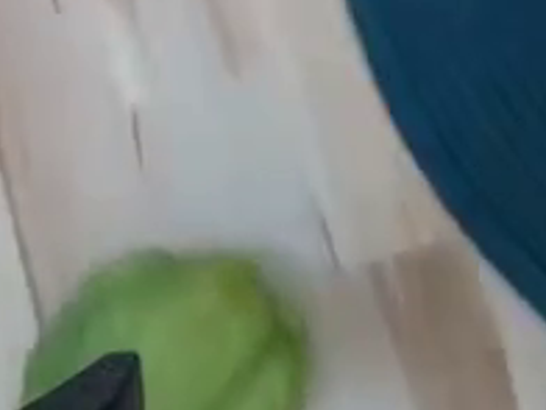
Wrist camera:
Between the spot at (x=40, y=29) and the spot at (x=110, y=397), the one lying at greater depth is the spot at (x=40, y=29).
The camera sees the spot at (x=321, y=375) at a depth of 25.7 cm.
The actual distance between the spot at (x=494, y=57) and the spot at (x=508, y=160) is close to 2.9 cm.
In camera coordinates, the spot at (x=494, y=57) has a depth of 24.9 cm.
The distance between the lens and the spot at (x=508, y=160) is 24.7 cm.
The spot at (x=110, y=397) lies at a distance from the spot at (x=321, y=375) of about 17.3 cm.
